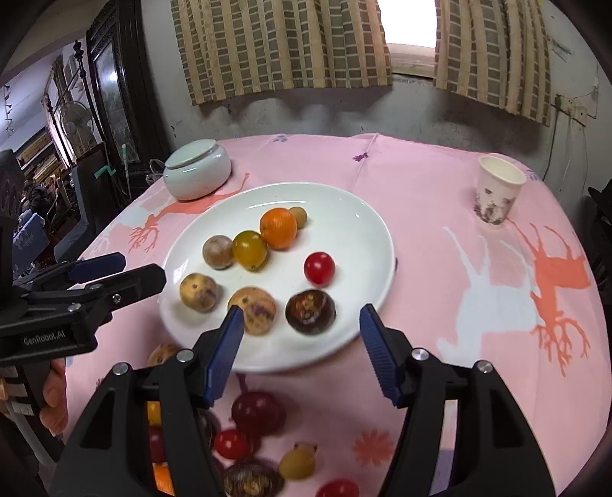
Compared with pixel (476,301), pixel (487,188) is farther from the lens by 3.3 centimeters.
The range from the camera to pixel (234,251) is 24.9 centimeters.
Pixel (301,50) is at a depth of 60.2 centimeters.
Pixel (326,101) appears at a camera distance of 82.0 centimeters.
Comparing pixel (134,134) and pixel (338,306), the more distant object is pixel (134,134).
